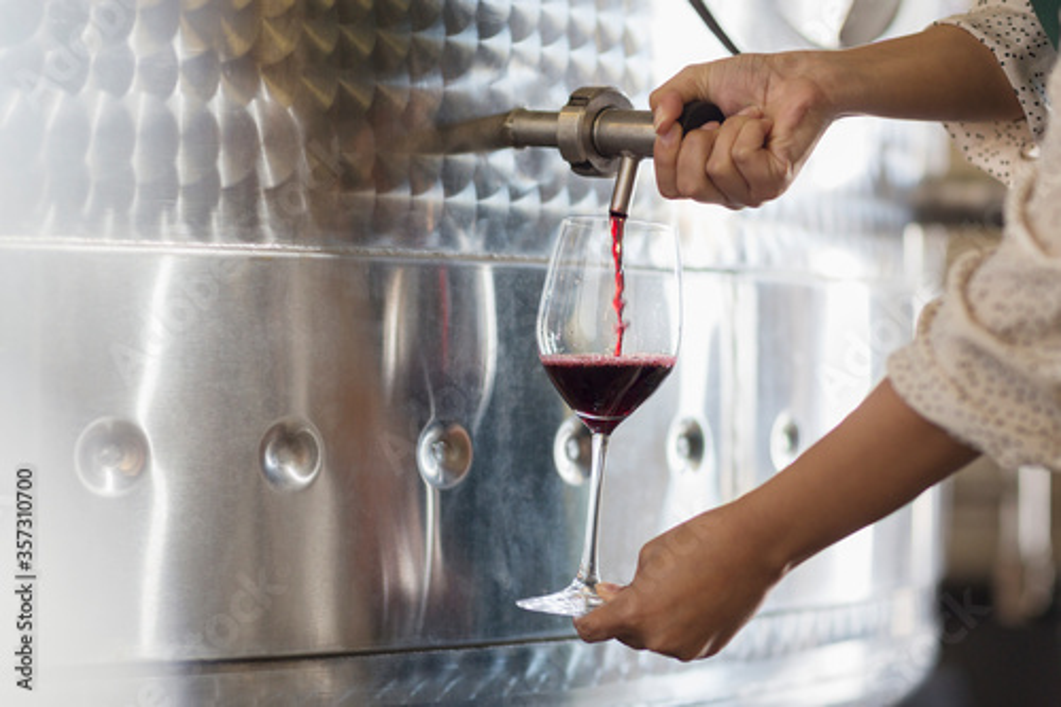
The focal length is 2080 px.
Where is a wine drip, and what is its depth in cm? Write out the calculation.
Position in the image: (618, 277)
Edge pixels: (616, 211), (620, 355)
Span in the image = sqrt((620 - 616)^2 + (355 - 211)^2) = 144 px
True span: about 7.9 cm
Distance = focal length * true span / span in the image = 2080 * 7.9 / 144 = 114.1 cm
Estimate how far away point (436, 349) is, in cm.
114.6
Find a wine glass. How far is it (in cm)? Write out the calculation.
Position in the image: (605, 347)
Edge pixels: (571, 614), (622, 219)
Span in the image = sqrt((622 - 571)^2 + (614 - 219)^2) = 398 px
True span: about 21.8 cm
Distance = focal length * true span / span in the image = 2080 * 21.8 / 398 = 113.9 cm
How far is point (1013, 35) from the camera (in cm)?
118.3
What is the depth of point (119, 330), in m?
1.053
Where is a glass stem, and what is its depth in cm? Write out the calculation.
Position in the image: (593, 512)
Edge pixels: (588, 587), (601, 434)
Span in the image = sqrt((601 - 588)^2 + (587 - 434)^2) = 154 px
True span: about 8.3 cm
Distance = focal length * true span / span in the image = 2080 * 8.3 / 154 = 112.1 cm
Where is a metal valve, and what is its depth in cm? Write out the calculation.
Position in the image: (580, 134)
Edge pixels: (438, 134), (720, 122)
Span in the image = sqrt((720 - 438)^2 + (134 - 122)^2) = 282 px
True span: about 15.7 cm
Distance = focal length * true span / span in the image = 2080 * 15.7 / 282 = 115.8 cm
